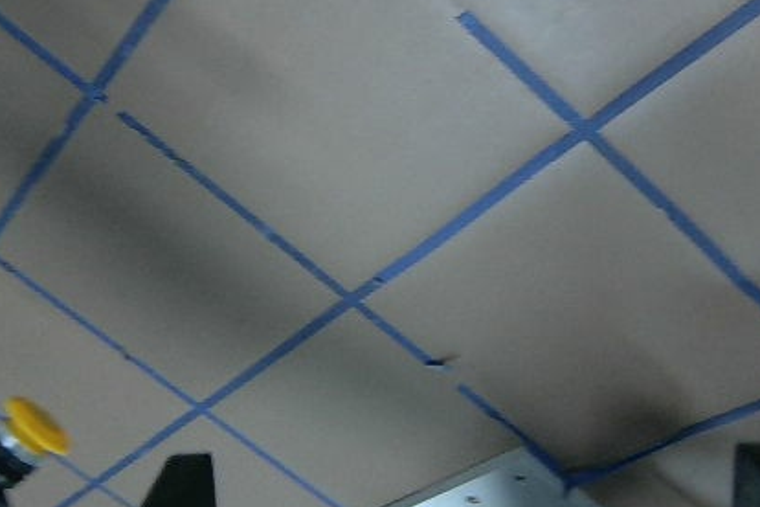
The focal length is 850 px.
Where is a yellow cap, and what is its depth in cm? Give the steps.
Position in the image: (28, 421)
Endpoints: (7, 401), (61, 455)
Size in pixels = √((61 − 7)² + (455 − 401)²) = 76 px
Actual size ≈ 4.7 cm
Distance from the camera = focal length × actual size / size in pixels = 850 × 4.7 / 76 = 52.6 cm
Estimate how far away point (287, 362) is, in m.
0.722
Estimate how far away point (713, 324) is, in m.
0.574
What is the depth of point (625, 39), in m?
0.472
